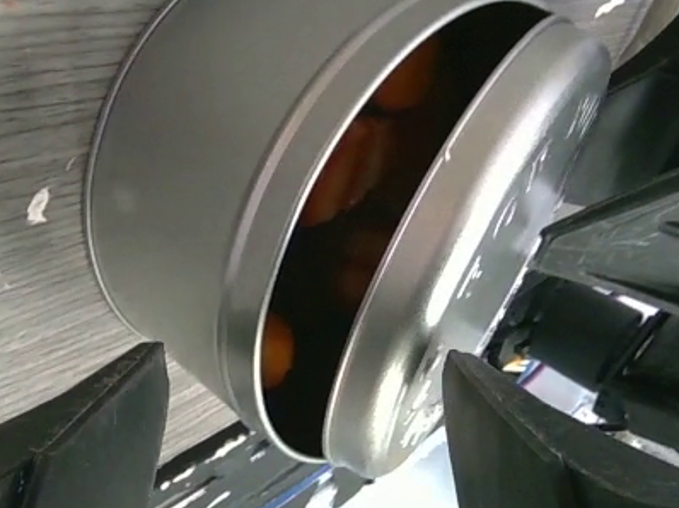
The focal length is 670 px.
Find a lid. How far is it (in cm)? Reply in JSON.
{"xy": [480, 208], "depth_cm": 13.5}
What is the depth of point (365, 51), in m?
0.134
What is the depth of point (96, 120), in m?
0.161
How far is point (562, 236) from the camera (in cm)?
18.8
